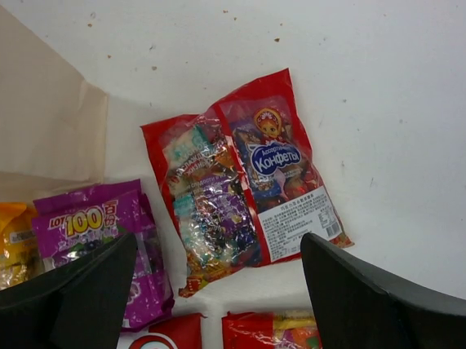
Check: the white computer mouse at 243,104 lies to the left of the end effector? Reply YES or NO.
no white computer mouse in view
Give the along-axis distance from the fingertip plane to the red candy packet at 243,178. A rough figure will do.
16 cm
